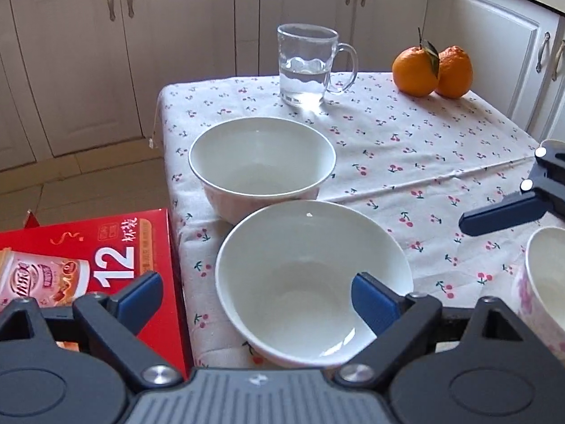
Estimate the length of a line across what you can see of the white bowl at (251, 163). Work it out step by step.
Physical size ≈ 10.7 cm
Edge pixels: (202, 181), (329, 141)
Apparent size = √((329 − 202)² + (181 − 141)²) = 133 px
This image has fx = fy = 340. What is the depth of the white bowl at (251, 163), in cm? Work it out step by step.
Depth = focal length × physical size ÷ apparent size = 340 × 10.7 ÷ 133 = 27.4 cm
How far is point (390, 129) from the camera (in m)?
0.394
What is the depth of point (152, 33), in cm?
96.5
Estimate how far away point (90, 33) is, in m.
0.889
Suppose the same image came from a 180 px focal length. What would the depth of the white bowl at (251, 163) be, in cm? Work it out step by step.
Depth = focal length × physical size ÷ apparent size = 180 × 10.7 ÷ 133 = 14.5 cm
